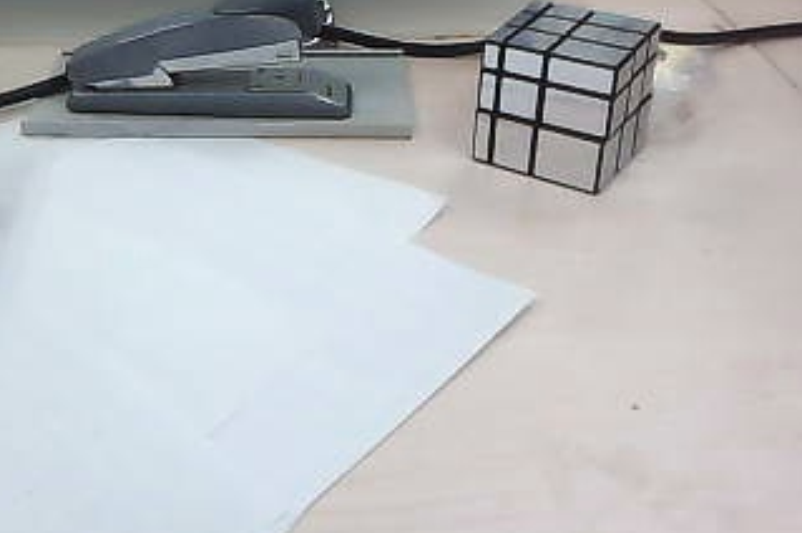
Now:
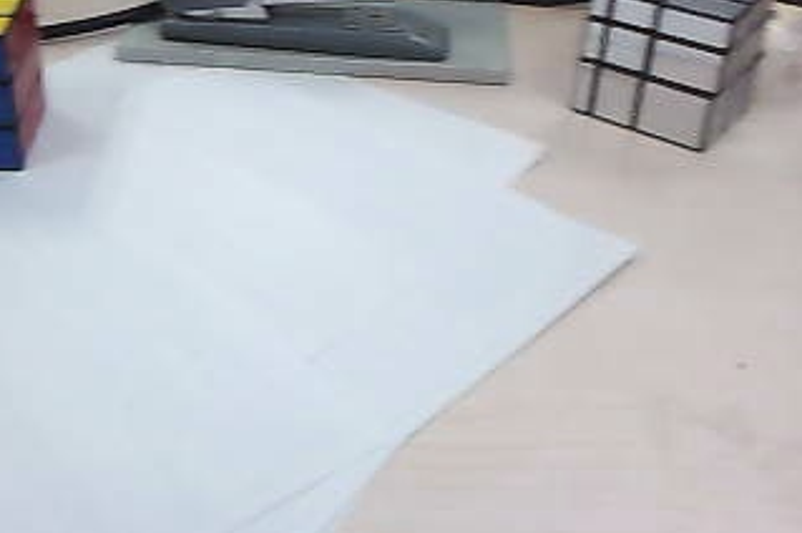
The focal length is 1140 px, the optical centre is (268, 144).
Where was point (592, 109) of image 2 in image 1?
[491, 158]
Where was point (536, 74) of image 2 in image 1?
[439, 125]
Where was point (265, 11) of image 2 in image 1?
[169, 78]
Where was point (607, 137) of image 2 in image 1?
[506, 185]
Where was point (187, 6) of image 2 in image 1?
[92, 77]
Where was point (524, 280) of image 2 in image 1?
[425, 334]
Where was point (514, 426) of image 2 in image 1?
[414, 483]
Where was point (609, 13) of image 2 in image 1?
[500, 65]
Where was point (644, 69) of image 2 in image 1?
[537, 117]
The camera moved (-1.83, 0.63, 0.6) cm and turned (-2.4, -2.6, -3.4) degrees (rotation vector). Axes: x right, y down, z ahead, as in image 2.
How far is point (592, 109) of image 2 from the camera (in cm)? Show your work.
Same point in image 1: (491, 158)
Lens distortion: small
Without the rotation = (491, 158) rotated by (2.4, 2.6, 3.4) degrees = (545, 125)
Shift in x = 545 - 592 = -47 px
Pixels from centre = 545 - 268 = 277 px
Depth = (focal length * move right - pixels from centre * move ahead) / shift = (1140 * (-1.83) - 277 * 0.6) / (-47) = (-2086.2 - 166.2) / (-47) = -2252.4 / (-47) = 47.9 cm
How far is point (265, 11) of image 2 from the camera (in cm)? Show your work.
Same point in image 1: (169, 78)
Lens distortion: small
Without the rotation = (169, 78) rotated by (2.4, 2.6, 3.4) degrees = (226, 26)
Shift in x = 226 - 265 = -39 px
Pixels from centre = 226 - 268 = -42 px
Depth = (focal length * move right - pixels from centre * move ahead) / shift = (1140 * (-1.83) - (-42) * 0.6) / (-39) = (-2086.2 - (-25.2)) / (-39) = -2061 / (-39) = 52.8 cm
